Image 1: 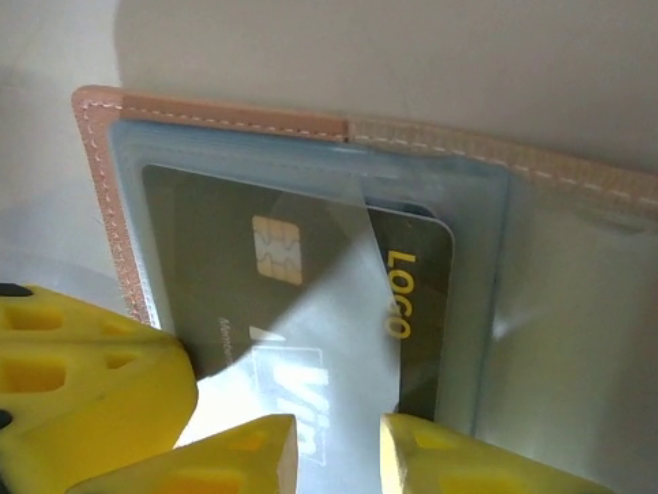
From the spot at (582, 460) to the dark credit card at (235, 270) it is 2.5 inches.
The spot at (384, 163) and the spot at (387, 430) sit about 1.6 inches from each other.
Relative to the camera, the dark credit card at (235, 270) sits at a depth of 3.6 inches.
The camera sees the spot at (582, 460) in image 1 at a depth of 3.2 inches.
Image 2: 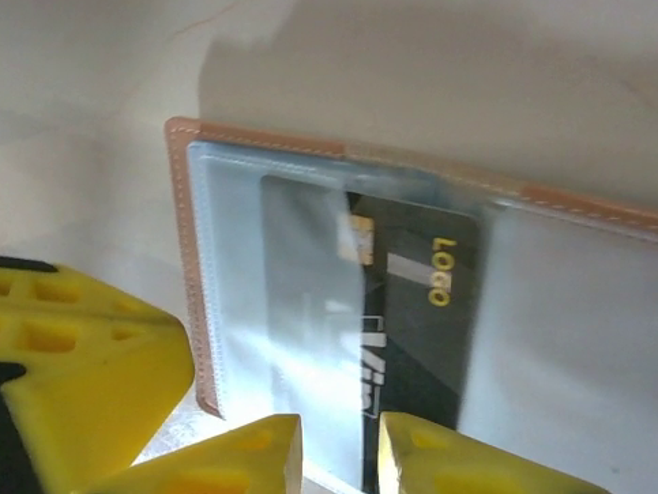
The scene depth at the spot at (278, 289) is 5.4 inches.
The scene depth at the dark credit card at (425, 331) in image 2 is 4.6 inches.
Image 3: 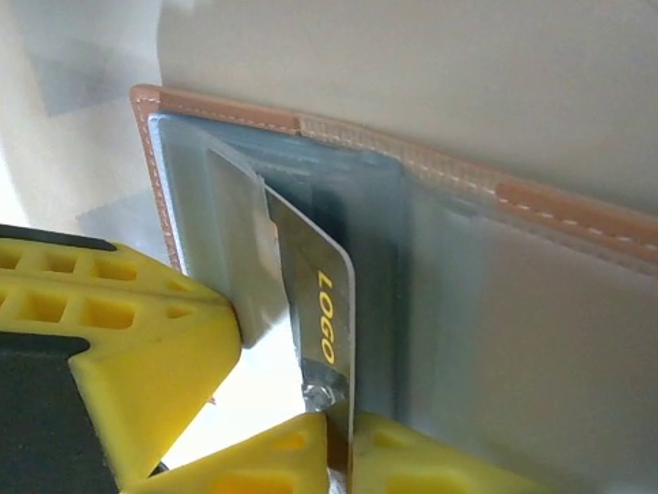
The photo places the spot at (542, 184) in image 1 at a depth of 2.7 inches.
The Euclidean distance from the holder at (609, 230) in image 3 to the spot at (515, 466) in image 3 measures 2.0 inches.
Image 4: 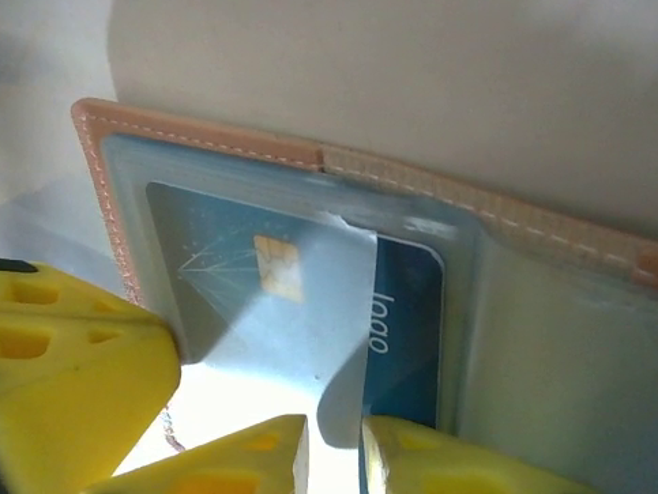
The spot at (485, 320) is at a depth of 2.7 inches.
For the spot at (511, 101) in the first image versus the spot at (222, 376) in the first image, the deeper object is the spot at (222, 376) in the first image.
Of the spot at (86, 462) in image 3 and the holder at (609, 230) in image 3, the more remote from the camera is the spot at (86, 462) in image 3.
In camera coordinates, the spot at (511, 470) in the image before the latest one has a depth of 3.7 inches.
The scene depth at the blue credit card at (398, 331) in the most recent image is 3.0 inches.
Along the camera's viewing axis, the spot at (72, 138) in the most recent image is 4.9 inches out.
